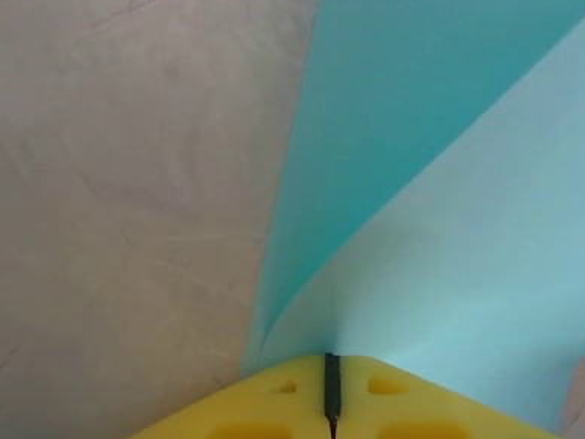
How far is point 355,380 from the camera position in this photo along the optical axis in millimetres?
81

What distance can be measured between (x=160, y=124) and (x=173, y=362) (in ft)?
0.102

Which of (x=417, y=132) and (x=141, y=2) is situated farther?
(x=417, y=132)

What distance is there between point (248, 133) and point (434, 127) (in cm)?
3.4

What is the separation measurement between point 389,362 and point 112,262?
0.055 metres

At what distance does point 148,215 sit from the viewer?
0.230ft

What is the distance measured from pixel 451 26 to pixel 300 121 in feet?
0.100

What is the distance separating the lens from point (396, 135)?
0.290ft

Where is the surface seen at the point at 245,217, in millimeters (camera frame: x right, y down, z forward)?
(-6, 0, 78)

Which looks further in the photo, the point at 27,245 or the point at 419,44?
the point at 419,44

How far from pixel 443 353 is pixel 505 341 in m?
0.021

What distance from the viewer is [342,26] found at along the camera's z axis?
3.03 inches

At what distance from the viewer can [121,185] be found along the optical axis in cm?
6.7

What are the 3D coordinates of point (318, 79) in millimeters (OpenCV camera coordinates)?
(3, -19, 78)

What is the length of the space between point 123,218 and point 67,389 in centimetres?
2.1

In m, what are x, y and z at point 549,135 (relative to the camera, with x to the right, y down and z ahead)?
(0.050, -0.016, 0.112)

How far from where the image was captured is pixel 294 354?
91mm

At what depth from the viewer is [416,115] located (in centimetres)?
8.9

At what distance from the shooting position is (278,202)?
0.081 metres

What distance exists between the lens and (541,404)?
0.147 metres
